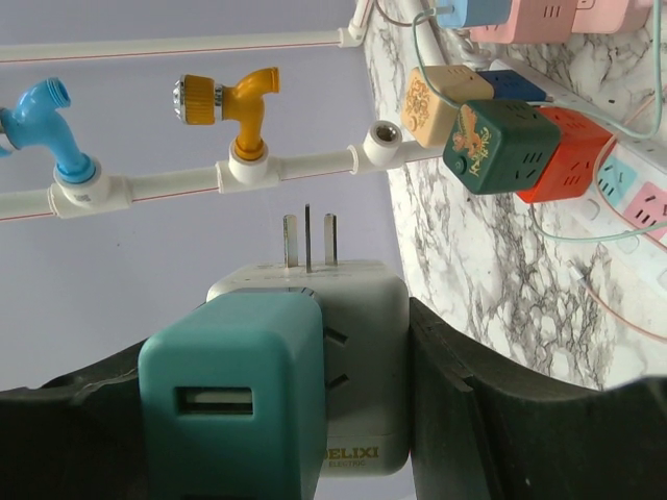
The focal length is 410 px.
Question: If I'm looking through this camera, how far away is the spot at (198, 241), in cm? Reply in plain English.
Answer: Relative to the camera, the spot at (198, 241) sits at a depth of 70.2 cm.

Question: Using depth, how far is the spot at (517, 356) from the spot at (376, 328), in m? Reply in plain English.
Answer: The distance of the spot at (517, 356) from the spot at (376, 328) is about 0.483 m.

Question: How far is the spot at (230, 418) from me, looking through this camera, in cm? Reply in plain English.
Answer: Looking through the camera, the spot at (230, 418) is about 6.9 cm away.

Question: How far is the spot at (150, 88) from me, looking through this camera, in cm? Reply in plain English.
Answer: The distance between the lens and the spot at (150, 88) is 68.9 cm.

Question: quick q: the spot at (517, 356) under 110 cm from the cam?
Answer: yes

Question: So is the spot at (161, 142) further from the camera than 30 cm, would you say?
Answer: yes

